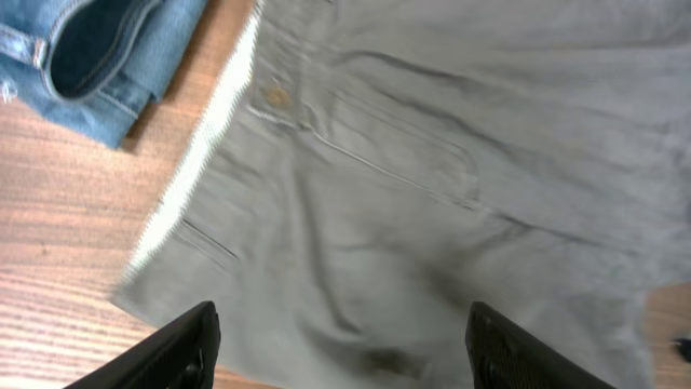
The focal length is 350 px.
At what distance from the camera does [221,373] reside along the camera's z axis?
271mm

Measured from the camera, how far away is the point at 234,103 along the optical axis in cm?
25.7

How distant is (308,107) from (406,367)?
241 mm

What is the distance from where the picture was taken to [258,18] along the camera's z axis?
0.256 meters

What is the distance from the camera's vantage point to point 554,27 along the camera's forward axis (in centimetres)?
32.2

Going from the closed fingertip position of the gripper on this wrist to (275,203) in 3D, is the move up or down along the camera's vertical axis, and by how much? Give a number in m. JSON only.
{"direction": "up", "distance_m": 0.027}

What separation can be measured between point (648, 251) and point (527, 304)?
0.529ft

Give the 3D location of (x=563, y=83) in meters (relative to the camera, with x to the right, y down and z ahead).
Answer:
(0.206, -0.106, 0.330)

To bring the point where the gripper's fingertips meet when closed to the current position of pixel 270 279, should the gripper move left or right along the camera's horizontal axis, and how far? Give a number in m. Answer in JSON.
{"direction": "left", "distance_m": 0.058}

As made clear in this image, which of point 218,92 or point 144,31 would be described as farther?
point 218,92

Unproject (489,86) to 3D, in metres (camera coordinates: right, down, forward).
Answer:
(0.127, -0.096, 0.310)

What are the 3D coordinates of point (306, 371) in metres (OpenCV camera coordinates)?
(-0.033, 0.145, 0.288)

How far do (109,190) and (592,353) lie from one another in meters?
0.472

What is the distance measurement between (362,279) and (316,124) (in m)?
0.132

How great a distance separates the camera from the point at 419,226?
303 millimetres

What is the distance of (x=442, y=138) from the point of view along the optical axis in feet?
0.991

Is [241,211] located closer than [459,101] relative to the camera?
Yes

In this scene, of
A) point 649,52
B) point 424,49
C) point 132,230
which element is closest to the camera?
point 132,230

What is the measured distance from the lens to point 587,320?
14.19 inches

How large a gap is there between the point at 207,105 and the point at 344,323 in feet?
0.666

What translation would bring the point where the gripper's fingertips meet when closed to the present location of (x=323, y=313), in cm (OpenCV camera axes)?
(-1.8, 6.4, 19.3)

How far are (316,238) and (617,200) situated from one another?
1.033 ft

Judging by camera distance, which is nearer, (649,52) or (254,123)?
(254,123)

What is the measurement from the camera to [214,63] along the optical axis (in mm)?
251

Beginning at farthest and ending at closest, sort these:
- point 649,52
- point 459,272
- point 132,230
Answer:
point 649,52 → point 459,272 → point 132,230

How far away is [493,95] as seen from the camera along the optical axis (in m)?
0.312

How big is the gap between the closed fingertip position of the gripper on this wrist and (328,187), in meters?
0.190
